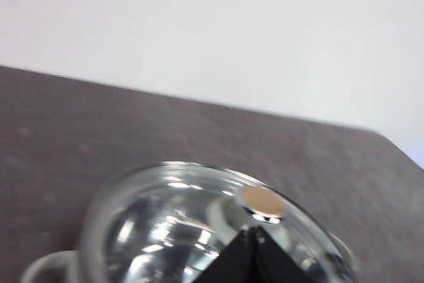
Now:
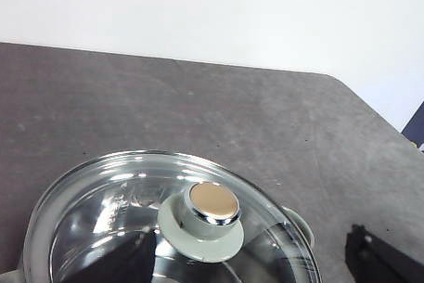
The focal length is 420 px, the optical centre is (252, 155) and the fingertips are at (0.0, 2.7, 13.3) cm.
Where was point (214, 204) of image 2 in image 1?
[262, 204]
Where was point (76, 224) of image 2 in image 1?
[130, 228]
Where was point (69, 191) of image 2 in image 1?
[128, 188]
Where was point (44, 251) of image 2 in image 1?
[101, 236]
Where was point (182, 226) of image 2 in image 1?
[229, 225]
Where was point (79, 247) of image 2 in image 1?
[131, 247]
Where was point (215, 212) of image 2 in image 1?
[263, 210]
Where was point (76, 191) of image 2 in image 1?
[134, 190]
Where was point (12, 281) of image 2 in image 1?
[68, 261]
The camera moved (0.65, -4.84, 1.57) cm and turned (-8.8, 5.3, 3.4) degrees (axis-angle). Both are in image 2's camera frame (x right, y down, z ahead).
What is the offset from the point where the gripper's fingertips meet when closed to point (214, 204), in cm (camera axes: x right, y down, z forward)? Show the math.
In image 1: (262, 204)
Lens distortion: small
Corrected for the turn = (262, 204) rotated by (8.8, -5.3, -3.4) degrees = (224, 140)
Shift in y = 140 - 204 = -64 px
Pixels from centre = 140 - 155 = -15 px
Depth = (focal length * move down - pixels from centre * move ahead) / shift = (420 * (-4.84) - (-15) * 1.57) / (-64) = (-2032.8 - (-23.55)) / (-64) = -2009.25 / (-64) = 31.4 cm
Right of the camera = (x - centre x) * depth / focal length = (214 - 252) * 31.4 / 420 = -2.8 cm
Down from the camera = (y - centre y) * depth / focal length = (204 - 155) * 31.4 / 420 = 3.7 cm
From the fingertips = (right, down, depth) - fingertips = (-2.8, 3.7, 31.4) - (0.0, 2.7, 13.3) = (-2.8, 1.0, 18.1) cm
Would the fingertips close on that exact spot? no
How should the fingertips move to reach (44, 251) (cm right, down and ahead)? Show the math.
In image 1: (101, 236)
Lens distortion: small
Corrected for the turn = (101, 236) rotated by (8.8, -5.3, -3.4) degrees = (62, 182)
Shift in y = 182 - 251 = -69 px
Pixels from centre = 182 - 155 = 27 px
Depth = (focal length * move down - pixels from centre * move ahead) / shift = (420 * (-4.84) - 27 * 1.57) / (-69) = (-2032.8 - 42.39) / (-69) = -2075.19 / (-69) = 30.1 cm
Right of the camera ≈ -14.7 cm
Down from the camera ≈ 6.8 cm
From the fingertips = (right, down, depth) - fingertips = (-14.7, 6.8, 30.1) - (0.0, 2.7, 13.3) = (-14.7, 4.1, 16.8) cm
Would the fingertips close on that exact spot? no
